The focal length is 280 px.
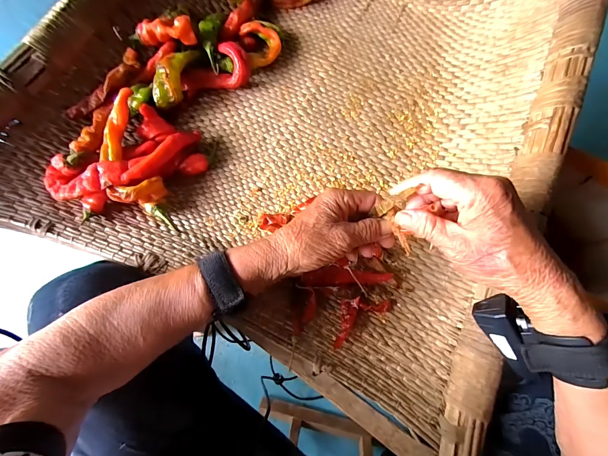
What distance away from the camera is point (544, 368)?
198 mm

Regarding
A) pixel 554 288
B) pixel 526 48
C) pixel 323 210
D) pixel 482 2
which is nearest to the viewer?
pixel 554 288

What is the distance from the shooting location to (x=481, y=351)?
271 millimetres

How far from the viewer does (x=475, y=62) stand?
41.6cm

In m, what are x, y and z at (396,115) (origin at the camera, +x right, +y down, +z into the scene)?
(0.134, -0.163, 0.410)

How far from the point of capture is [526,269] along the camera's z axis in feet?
0.615

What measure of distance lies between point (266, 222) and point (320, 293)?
10.8 cm

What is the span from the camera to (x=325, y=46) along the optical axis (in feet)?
1.467

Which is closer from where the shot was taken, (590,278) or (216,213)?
(216,213)

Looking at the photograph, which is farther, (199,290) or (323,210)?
(323,210)

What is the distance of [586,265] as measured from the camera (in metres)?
0.564

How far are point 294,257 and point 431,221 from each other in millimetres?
114

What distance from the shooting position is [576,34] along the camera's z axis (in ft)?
1.028

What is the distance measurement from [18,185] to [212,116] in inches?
9.48

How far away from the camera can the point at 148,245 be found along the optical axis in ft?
1.098

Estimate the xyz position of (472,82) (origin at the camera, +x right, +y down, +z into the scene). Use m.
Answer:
(0.241, -0.207, 0.404)

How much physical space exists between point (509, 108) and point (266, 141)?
311 mm

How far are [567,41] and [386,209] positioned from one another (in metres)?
0.299

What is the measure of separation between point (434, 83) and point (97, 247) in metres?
0.504

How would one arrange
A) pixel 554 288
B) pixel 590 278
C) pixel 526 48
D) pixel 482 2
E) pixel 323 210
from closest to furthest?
pixel 554 288 < pixel 323 210 < pixel 526 48 < pixel 482 2 < pixel 590 278

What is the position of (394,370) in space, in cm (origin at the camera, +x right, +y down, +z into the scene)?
(9.8, 15.4, 30.5)

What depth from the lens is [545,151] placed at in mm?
297

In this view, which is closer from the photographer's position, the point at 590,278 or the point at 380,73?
the point at 380,73
